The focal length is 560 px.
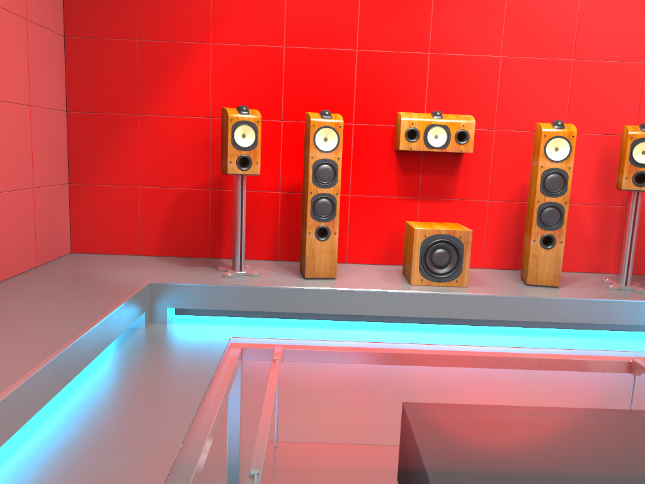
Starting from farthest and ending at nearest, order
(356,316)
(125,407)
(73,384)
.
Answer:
(356,316) > (73,384) > (125,407)

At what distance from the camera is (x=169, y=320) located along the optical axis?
3.37m

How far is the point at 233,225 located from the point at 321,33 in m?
1.45

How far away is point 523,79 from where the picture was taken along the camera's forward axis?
388 centimetres

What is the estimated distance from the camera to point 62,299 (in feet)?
9.39

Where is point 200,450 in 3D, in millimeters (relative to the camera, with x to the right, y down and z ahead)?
(-146, 249, 669)

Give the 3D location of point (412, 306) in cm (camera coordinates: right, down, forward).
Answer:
(53, 38, 332)

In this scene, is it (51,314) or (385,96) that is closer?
(51,314)

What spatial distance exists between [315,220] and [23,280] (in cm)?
174

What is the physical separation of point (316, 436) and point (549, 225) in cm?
318

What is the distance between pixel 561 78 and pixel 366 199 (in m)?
1.59

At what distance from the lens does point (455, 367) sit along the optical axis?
969 mm

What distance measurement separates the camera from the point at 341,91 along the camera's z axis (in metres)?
3.88

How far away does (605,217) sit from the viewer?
4045mm

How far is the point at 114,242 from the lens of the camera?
4038 mm

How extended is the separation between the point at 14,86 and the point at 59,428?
2103mm

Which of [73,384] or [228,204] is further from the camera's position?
[228,204]

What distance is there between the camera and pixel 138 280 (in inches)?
130

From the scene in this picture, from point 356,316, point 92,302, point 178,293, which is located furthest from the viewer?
point 356,316

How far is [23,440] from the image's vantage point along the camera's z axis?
1.97 m

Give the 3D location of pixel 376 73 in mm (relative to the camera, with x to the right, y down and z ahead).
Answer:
(377, -1167, 3869)

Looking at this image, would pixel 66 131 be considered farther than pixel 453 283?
Yes

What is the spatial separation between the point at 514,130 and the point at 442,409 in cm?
351
